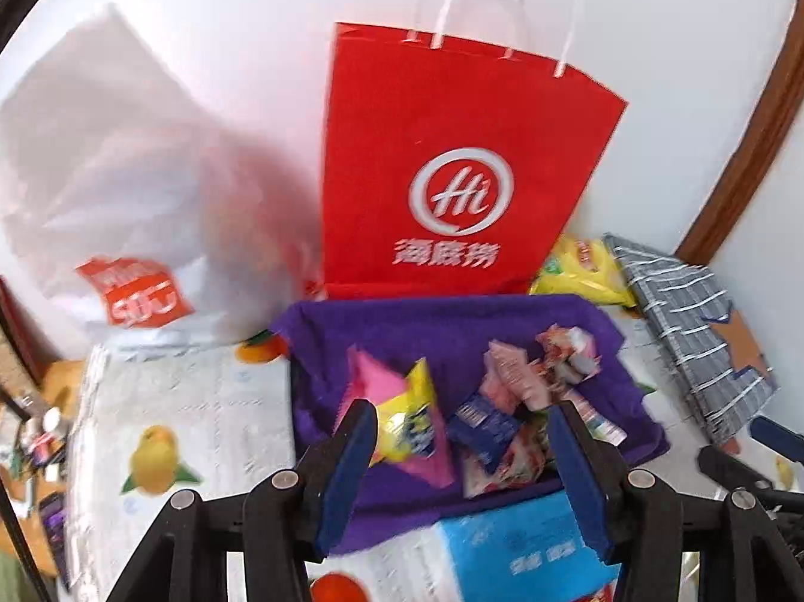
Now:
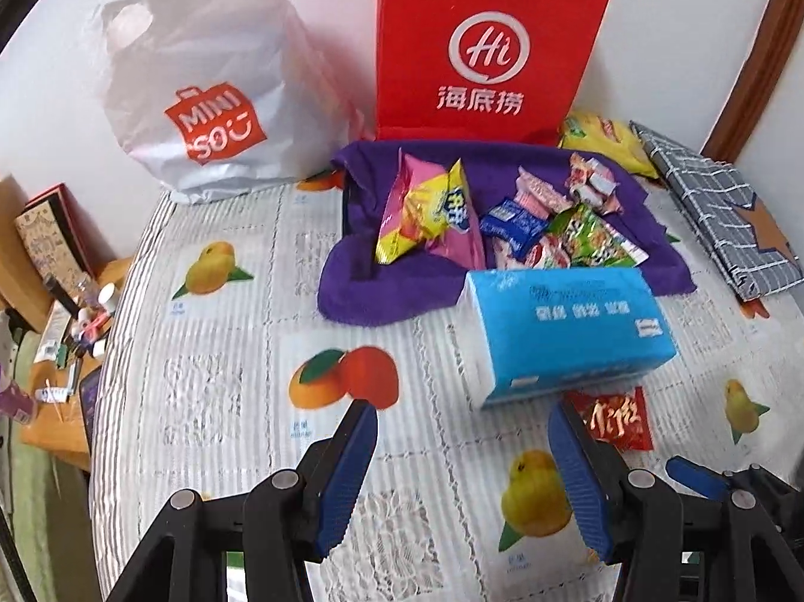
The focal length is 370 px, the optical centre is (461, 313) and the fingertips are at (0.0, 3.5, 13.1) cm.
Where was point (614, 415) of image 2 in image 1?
out of view
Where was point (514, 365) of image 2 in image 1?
out of view
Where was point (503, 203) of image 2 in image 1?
[471, 400]
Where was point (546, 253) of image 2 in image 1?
[518, 456]
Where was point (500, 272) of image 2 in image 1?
[472, 519]
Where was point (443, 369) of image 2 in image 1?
[415, 592]
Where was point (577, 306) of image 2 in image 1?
[552, 547]
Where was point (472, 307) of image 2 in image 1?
[443, 556]
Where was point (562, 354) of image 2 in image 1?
[536, 601]
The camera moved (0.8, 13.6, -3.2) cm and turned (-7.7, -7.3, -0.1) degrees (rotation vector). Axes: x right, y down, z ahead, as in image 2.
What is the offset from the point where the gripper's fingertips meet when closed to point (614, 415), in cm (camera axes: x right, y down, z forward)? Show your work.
Match in image 1: out of view, so can't triangulate
Depth by eye ≈ 24.9 cm
Right of the camera ≈ 11.3 cm
Down from the camera ≈ 7.5 cm
Offset = (right, down, depth) - fingertips = (11.3, 7.5, 24.9) - (0.0, 3.5, 13.1) = (11.3, 4.0, 11.8) cm
Between the fingers? no
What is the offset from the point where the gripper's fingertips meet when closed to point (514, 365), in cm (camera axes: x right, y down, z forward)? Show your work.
Match in image 1: out of view, so can't triangulate
Depth by eye ≈ 22.3 cm
Right of the camera = (x - centre x) · depth / focal length = (514 - 461) · 22.3 / 370 = 3.2 cm
Down from the camera = (y - centre y) · depth / focal length = (365 - 313) · 22.3 / 370 = 3.1 cm
Offset = (right, down, depth) - fingertips = (3.2, 3.1, 22.3) - (0.0, 3.5, 13.1) = (3.2, -0.4, 9.2) cm
Between the fingers? no
